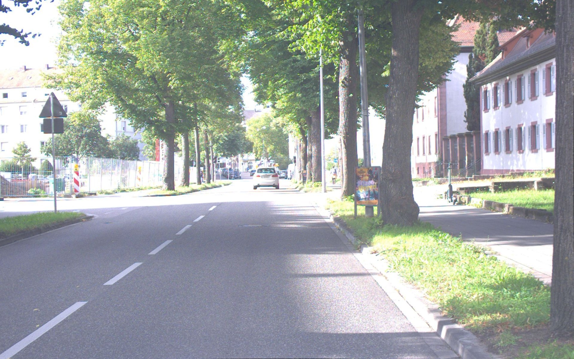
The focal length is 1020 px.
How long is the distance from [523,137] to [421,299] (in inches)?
2098

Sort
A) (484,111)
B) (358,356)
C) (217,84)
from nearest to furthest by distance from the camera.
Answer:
(358,356) → (217,84) → (484,111)

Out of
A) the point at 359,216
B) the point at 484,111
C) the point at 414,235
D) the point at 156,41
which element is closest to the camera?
the point at 414,235

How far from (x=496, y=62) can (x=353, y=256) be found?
59.7 metres

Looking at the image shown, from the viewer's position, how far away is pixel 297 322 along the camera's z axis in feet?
32.1

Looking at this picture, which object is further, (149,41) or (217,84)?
(217,84)

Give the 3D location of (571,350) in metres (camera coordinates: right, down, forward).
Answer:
(2.02, 1.22, 7.21)

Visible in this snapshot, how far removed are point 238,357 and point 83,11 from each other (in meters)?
49.4

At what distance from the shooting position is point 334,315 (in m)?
10.2

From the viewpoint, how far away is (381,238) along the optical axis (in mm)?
17287

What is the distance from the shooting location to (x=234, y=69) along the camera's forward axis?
6851 centimetres

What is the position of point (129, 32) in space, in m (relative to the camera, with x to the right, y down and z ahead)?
(-8.08, -7.37, 52.96)

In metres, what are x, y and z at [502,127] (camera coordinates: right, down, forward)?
(14.45, -3.18, 68.04)

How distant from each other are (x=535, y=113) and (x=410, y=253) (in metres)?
46.2

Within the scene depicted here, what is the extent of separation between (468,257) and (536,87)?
4668 centimetres

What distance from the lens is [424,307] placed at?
10447 millimetres

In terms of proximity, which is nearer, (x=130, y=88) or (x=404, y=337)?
(x=404, y=337)

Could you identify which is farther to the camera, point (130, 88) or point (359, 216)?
point (130, 88)

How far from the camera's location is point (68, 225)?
26.1 meters

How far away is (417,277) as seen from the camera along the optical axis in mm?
11918

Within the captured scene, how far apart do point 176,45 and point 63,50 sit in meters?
7.16

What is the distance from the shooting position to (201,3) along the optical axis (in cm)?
5732

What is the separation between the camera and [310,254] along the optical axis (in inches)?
673
